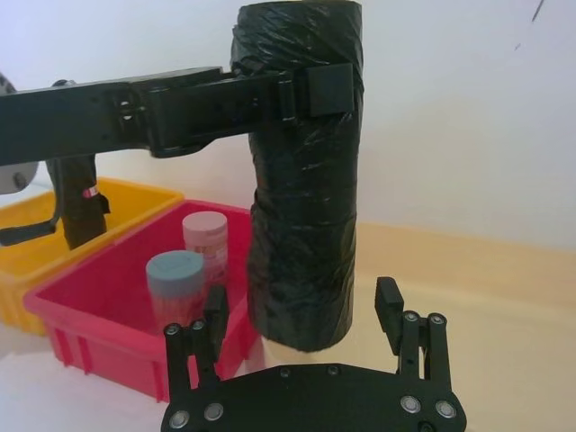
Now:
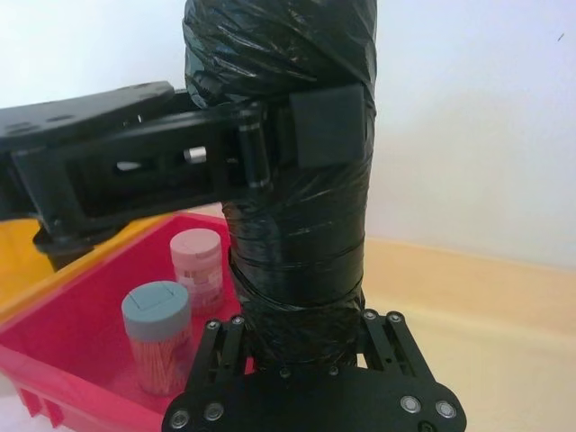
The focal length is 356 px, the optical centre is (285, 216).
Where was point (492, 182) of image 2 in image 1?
[466, 171]
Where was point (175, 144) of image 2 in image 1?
[241, 91]
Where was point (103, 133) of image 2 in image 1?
[197, 85]
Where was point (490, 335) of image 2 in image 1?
[465, 305]
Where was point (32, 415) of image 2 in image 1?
[66, 365]
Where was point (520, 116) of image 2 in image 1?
[487, 113]
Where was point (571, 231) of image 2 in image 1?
[533, 214]
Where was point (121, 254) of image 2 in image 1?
[138, 232]
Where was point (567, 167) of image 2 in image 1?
[527, 157]
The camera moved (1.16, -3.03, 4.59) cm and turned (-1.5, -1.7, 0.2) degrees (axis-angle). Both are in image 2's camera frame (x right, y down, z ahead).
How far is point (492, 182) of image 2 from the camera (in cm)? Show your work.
In image 1: (466, 171)
Lens distortion: small
With the camera's turn undone = (466, 171) rotated by (1.5, 1.7, -0.2) degrees = (480, 160)
Parallax in y = 160 - 182 = -22 px
Pixels from centre = 160 - 216 = -56 px
Depth = (focal length · move down - pixels from centre · move ahead) / parallax = (356 · (-3.03) - (-56) · 4.59) / (-22) = (-1078.68 - (-257.04)) / (-22) = -821.64 / (-22) = 37.3 cm
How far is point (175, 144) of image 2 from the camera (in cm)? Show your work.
In image 1: (241, 91)
Lens distortion: small
With the camera's turn undone = (241, 91) rotated by (1.5, 1.7, -0.2) degrees = (251, 81)
Parallax in x = 251 - 175 = 76 px
Pixels from centre = 251 - 285 = -34 px
Depth = (focal length · move right - pixels from centre · move ahead) / parallax = (356 · 1.16 - (-34) · 4.59) / 76 = (412.96 - (-156.06)) / 76 = 569.02 / 76 = 7.5 cm
